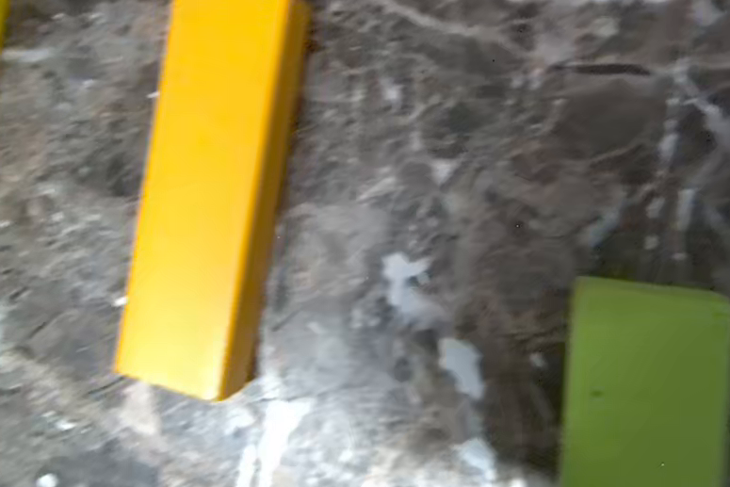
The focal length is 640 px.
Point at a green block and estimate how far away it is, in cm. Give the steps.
Position in the image: (650, 349)
Opposite edges: (562, 442), (726, 456)
Size in pixels = sqrt((726 - 562)^2 + (456 - 442)^2) = 165 px
True size: about 3.1 cm
Depth = focal length * true size / size in pixels = 640 * 3.1 / 165 = 12.0 cm
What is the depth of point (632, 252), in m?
0.141
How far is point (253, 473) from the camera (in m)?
0.162
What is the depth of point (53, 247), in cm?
17.6
